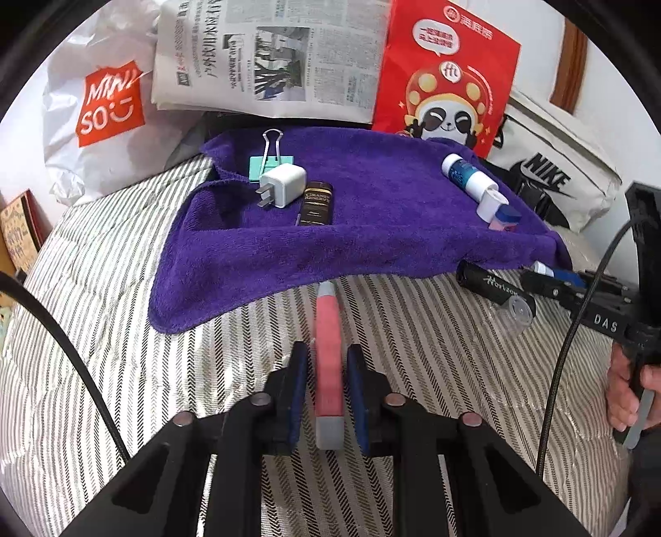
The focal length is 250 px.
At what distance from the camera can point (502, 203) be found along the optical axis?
210mm

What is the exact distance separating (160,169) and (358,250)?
264mm

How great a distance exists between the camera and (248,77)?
0.622 ft

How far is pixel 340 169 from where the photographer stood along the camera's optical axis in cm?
25.4

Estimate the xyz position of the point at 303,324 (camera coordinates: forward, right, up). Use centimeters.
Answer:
(13.8, -1.2, -2.1)

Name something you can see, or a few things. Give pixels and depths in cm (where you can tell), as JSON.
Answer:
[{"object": "purple towel", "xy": [364, 231], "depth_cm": 13.9}, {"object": "Miniso bag", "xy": [108, 103]}, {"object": "newspaper", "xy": [269, 58]}, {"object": "teal binder clip", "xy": [271, 163]}, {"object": "dark brown tube", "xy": [316, 203], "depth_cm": 18.8}, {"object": "white charger plug", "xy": [283, 186], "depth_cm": 18.1}]

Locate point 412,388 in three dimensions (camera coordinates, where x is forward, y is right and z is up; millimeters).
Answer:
(120, 45, -53)

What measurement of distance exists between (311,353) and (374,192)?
169mm

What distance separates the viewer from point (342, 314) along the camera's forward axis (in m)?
0.145

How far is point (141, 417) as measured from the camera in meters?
0.091

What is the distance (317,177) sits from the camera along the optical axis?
236 mm

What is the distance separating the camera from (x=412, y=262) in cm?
15.8

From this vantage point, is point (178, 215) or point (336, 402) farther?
point (178, 215)

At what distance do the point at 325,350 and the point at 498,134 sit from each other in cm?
45.3

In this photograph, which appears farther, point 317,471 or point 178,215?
point 178,215

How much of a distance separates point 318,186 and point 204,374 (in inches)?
6.59

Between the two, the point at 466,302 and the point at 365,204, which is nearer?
the point at 466,302

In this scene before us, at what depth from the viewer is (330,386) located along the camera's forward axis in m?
0.106
